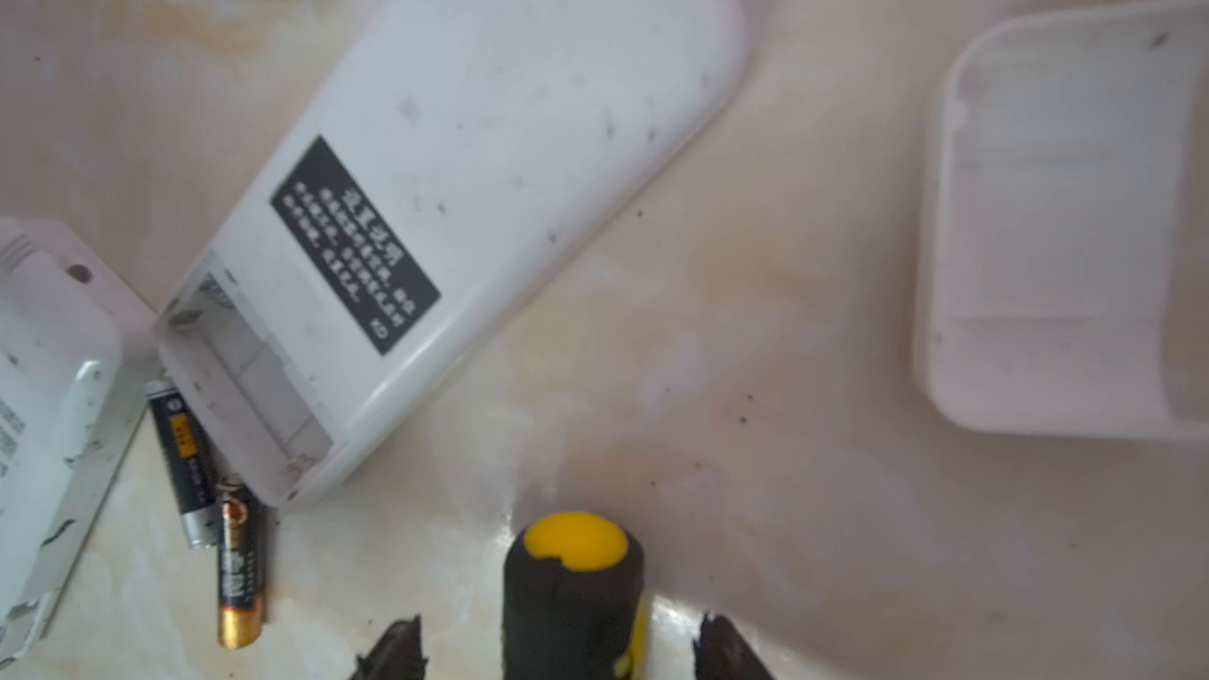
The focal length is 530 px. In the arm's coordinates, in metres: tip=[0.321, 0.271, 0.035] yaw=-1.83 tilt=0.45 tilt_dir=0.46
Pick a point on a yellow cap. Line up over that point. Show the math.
Yellow cap: pixel (585, 540)
Spot straight below the gripper: (546, 652)
Gap right in the image ≈ 0.006 m
Gap up in the image ≈ 0.018 m
Image right, in the arm's axes = (cos(yaw), sin(yaw)) = (cos(-1.83), sin(-1.83)) = (-0.256, -0.967)
Image up, in the arm's axes = (-sin(yaw), cos(yaw)) = (0.967, -0.256)
Move = gap right · image right + gap up · image up = 0.006 · (-0.256, -0.967) + 0.018 · (0.967, -0.256) = (0.016, -0.010) m
Goal = tip + move = (0.321, 0.271) + (0.016, -0.010) = (0.337, 0.261) m
Length of the move = √(0.016² + (-0.010)²) = 0.019 m
Lined up to begin with (within 0.02 m)? 0.019 < 0.02, so yes
